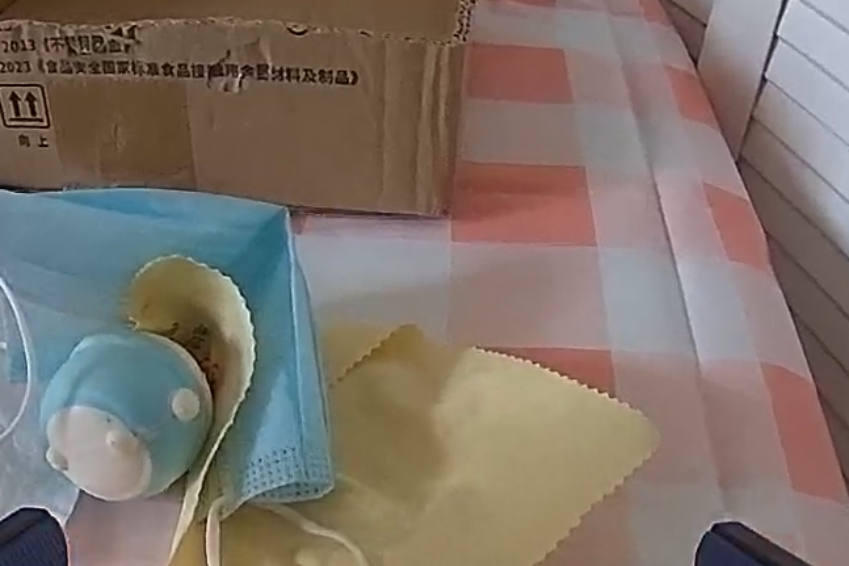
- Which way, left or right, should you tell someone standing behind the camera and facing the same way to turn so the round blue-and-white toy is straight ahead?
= left
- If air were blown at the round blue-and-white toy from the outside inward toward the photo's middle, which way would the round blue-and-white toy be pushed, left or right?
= right
